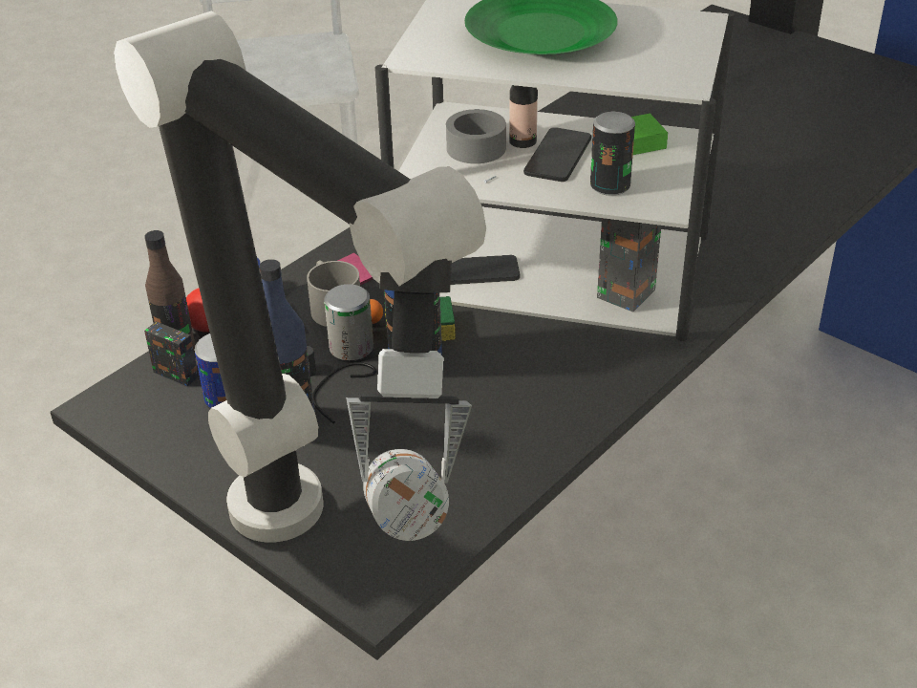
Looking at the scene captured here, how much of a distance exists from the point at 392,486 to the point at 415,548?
42.4cm

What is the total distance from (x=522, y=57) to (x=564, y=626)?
4.177 feet

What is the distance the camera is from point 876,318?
3304mm

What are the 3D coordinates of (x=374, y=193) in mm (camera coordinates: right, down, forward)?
(-91, -163, 1379)

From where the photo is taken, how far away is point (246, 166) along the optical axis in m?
4.186

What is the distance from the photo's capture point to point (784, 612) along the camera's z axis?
2.712 metres

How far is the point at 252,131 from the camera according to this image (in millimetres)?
1407

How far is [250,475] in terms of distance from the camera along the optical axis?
69.16 inches

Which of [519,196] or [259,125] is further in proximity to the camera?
[519,196]

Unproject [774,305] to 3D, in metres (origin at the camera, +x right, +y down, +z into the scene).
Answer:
(0.882, -0.108, 3.546)

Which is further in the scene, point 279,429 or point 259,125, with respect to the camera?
point 279,429

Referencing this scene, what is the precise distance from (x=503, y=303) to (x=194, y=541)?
1106 mm

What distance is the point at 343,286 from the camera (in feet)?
6.834

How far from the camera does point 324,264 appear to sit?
2194 millimetres

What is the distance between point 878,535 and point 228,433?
1.753 meters

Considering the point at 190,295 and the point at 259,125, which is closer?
the point at 259,125

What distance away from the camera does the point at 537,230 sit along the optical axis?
238.1 cm
